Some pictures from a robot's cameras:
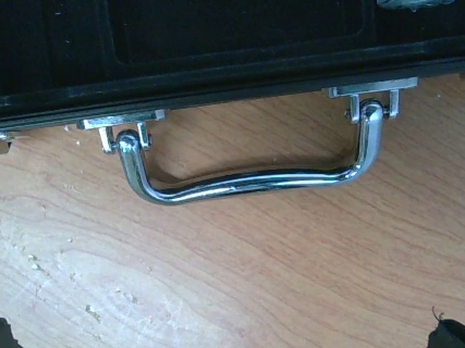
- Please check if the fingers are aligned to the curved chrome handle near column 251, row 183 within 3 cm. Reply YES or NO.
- YES
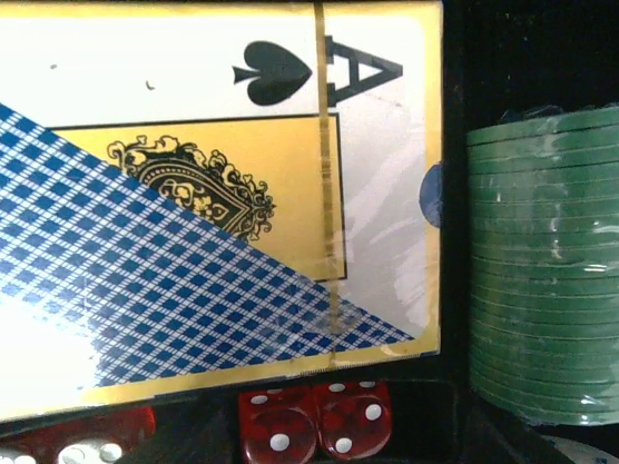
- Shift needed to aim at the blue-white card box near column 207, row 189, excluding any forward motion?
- Jog 2.3 cm to the left and 5.2 cm up.
